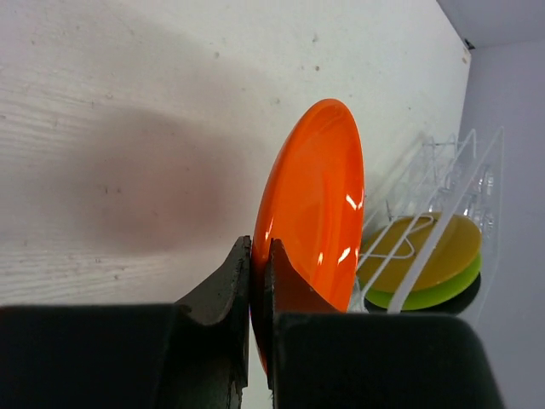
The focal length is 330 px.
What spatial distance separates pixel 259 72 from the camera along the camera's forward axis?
286 millimetres

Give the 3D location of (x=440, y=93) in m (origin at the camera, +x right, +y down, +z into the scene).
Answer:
(0.303, -0.212, 0.613)

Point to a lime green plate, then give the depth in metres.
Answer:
[434, 296], 0.353 metres

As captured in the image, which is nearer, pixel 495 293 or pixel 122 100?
pixel 122 100

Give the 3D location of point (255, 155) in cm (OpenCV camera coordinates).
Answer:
(-2.0, -4.6, 29.8)

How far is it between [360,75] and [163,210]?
0.296 metres

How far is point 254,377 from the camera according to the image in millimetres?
61

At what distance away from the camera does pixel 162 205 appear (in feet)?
0.782

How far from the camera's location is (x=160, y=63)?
0.729 ft

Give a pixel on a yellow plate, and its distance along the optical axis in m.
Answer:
[451,247], 0.362 m

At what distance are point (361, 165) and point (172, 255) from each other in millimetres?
152

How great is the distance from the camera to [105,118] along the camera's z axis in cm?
20.2

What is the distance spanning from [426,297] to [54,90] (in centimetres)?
36.9

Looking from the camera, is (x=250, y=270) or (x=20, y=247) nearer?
(x=250, y=270)

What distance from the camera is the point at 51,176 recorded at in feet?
0.609

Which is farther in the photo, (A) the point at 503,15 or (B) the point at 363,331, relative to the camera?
(A) the point at 503,15

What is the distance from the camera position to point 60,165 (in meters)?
0.188

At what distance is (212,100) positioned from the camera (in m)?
0.256

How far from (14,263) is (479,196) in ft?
1.839
